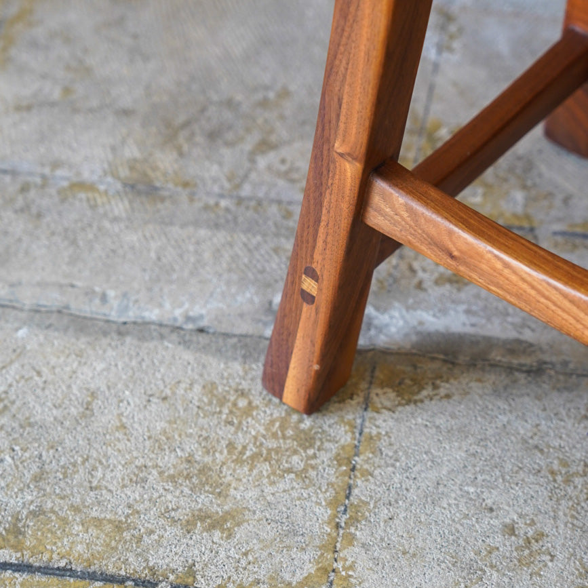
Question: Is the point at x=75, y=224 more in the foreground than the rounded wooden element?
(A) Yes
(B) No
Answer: (B)

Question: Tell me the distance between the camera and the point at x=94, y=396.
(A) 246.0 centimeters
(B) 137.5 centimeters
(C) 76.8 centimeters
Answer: (C)

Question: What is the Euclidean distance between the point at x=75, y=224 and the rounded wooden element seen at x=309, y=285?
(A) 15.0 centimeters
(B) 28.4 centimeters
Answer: (B)

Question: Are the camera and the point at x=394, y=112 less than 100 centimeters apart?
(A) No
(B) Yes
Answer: (B)

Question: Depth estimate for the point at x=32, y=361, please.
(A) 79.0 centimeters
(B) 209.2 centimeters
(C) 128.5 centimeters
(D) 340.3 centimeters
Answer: (A)

